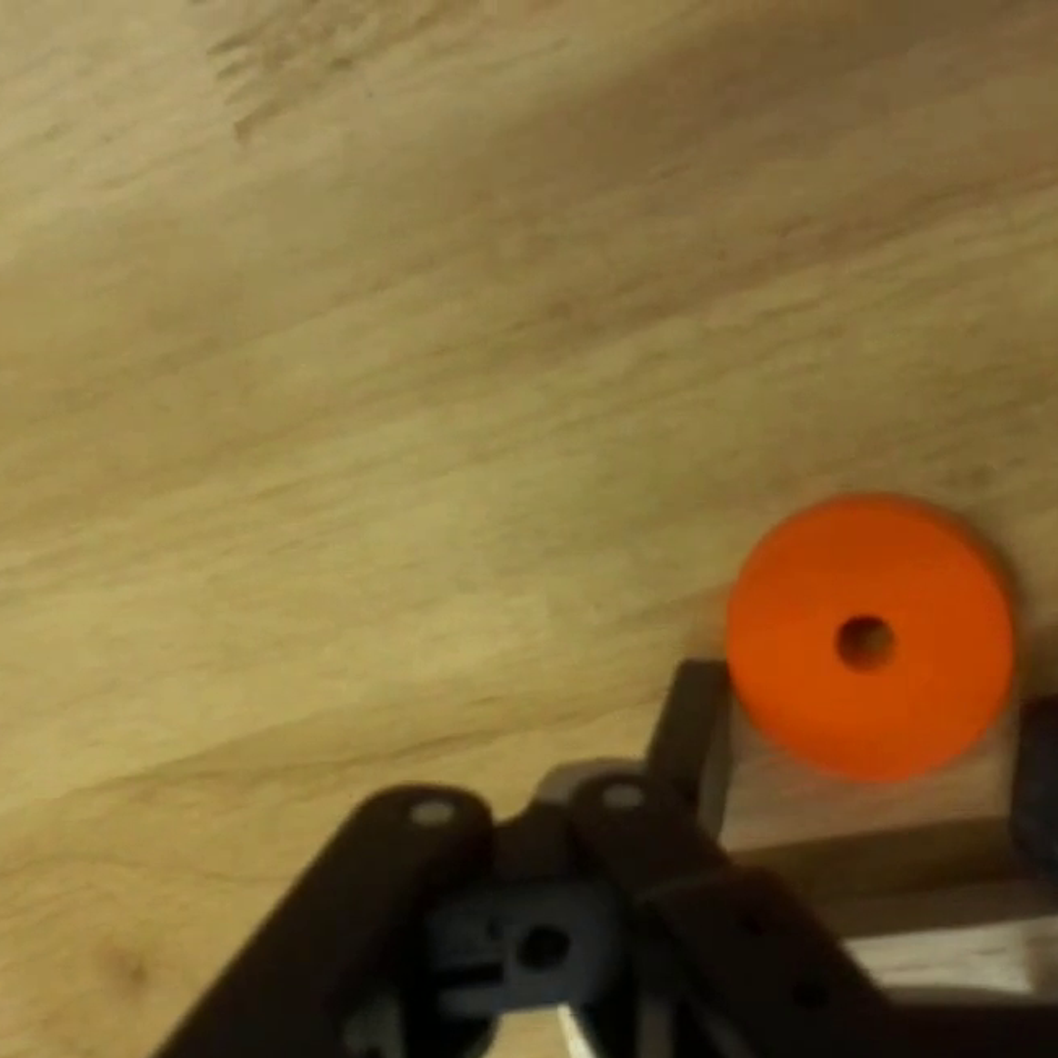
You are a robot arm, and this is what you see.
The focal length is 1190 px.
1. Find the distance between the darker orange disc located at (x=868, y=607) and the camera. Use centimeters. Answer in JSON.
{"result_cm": 15.0}
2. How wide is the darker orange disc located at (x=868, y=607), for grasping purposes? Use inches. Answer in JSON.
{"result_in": 1.4}
